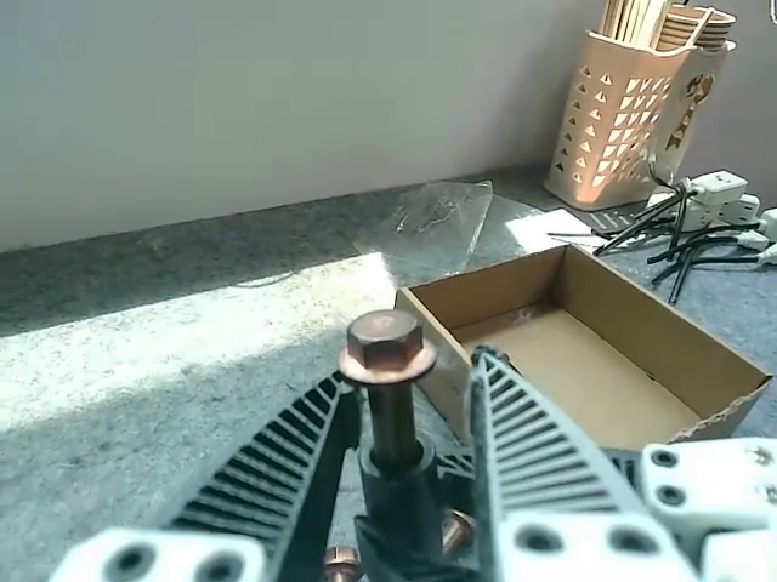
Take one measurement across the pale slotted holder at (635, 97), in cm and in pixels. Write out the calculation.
Actual size: about 15.2 cm
Opposite edges: (600, 207), (657, 51)
Size in pixels = sqrt((657 - 600)^2 + (207 - 51)^2) = 166 px
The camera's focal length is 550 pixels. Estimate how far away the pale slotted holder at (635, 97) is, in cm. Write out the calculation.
Depth = focal length * actual size / size in pixels = 550 * 15.2 / 166 = 50.4 cm
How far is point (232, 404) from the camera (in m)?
0.31
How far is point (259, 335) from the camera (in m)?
0.36
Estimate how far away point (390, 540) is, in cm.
12.4
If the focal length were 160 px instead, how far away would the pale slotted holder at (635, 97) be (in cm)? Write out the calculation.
Depth = focal length * actual size / size in pixels = 160 * 15.2 / 166 = 14.7 cm
